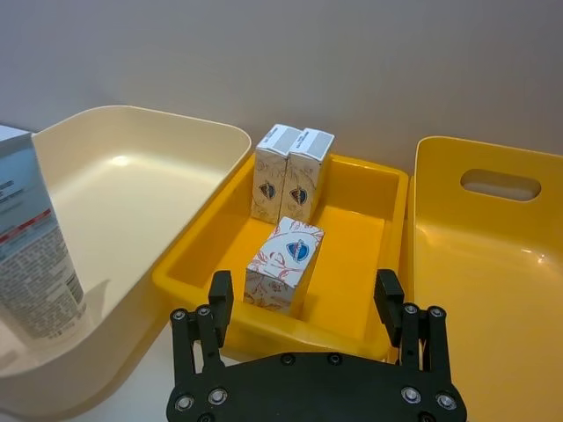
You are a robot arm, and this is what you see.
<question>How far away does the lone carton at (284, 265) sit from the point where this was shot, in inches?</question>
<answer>around 9 in</answer>
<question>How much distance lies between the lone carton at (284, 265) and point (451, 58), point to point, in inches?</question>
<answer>around 10 in</answer>
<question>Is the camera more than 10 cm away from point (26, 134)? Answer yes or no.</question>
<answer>yes</answer>
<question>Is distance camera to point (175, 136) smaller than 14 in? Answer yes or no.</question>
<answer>no</answer>
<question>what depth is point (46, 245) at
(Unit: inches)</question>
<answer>around 9 in</answer>
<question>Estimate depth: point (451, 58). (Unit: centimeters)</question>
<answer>around 32 cm</answer>
